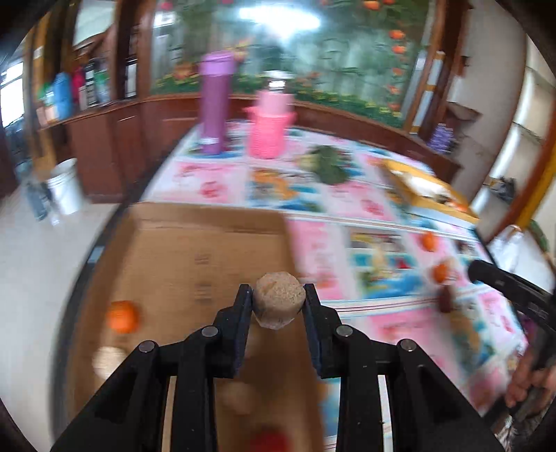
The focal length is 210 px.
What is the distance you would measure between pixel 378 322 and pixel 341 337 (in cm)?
18.6

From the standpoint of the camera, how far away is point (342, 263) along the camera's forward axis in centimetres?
27.3

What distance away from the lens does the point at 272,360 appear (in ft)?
0.56

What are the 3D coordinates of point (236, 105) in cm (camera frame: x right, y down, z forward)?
(-23.7, -74.2, 106.5)

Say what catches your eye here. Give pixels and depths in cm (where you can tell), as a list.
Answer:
- white bucket (66,186)
- flat cardboard sheet (194,250): 24.3 cm
- pink basket (269,130): 38.7 cm
- purple bottle (214,104): 34.6 cm
- round tan-brown fruit (279,303): 10.3 cm
- red fruit (269,440)

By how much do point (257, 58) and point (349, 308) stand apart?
133.7 cm

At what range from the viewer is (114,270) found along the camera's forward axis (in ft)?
0.61

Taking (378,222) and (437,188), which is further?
(437,188)

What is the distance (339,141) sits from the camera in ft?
1.84

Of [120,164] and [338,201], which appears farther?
[120,164]

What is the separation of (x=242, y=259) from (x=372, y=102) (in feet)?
4.82

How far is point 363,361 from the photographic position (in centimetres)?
5.7

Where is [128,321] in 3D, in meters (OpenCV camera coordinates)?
(-0.136, 0.080, 0.149)

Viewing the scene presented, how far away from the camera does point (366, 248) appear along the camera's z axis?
0.984ft

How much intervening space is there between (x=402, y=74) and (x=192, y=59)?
1.37 meters

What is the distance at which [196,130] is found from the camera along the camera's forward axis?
487 mm

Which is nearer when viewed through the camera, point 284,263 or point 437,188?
point 284,263

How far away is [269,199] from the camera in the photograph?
34.0 cm
